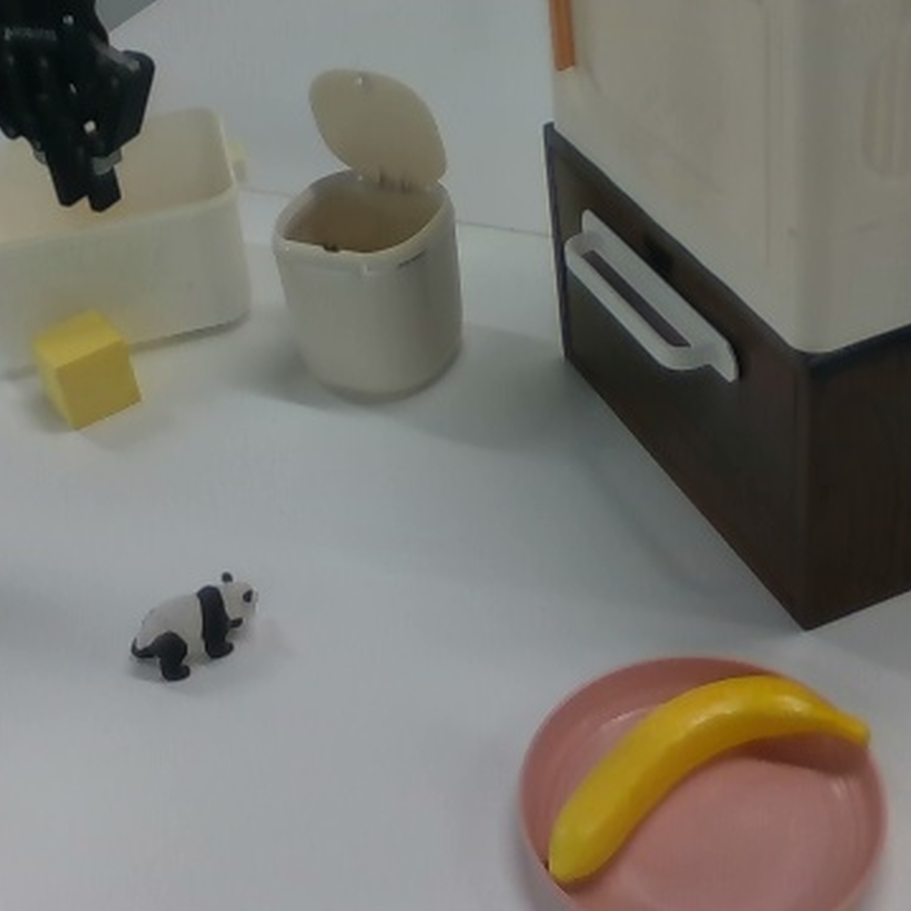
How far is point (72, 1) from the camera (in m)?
0.839
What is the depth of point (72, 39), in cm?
84.9
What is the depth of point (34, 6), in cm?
82.9
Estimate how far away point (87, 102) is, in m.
0.886
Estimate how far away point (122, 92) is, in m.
0.849
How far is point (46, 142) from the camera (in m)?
0.909
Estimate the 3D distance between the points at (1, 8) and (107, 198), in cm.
13.4
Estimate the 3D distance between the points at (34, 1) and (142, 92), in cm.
7.9
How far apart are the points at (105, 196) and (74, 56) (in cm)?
9.2
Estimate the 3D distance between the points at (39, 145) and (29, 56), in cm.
5.8
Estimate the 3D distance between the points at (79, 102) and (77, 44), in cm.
4.9
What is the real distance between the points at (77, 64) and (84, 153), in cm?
5.7
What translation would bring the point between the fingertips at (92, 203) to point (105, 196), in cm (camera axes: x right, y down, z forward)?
1.2, -0.3, -2.0
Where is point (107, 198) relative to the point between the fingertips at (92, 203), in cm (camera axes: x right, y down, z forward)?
1.3, -0.2, -2.0
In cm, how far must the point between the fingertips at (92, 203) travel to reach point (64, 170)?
2.6
